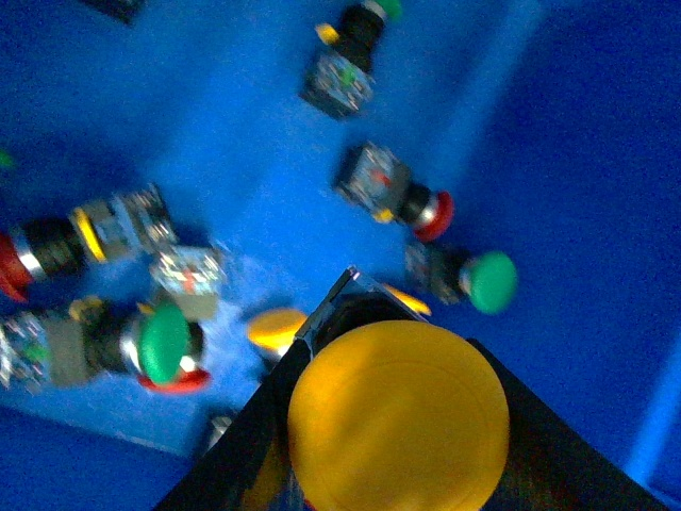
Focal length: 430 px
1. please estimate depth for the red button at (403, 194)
About 10.6 inches.
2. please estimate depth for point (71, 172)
About 8.1 inches.
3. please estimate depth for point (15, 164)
About 7.7 inches.
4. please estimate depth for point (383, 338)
About 2.9 inches.
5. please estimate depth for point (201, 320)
About 9.6 inches.
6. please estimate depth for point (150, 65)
About 8.6 inches.
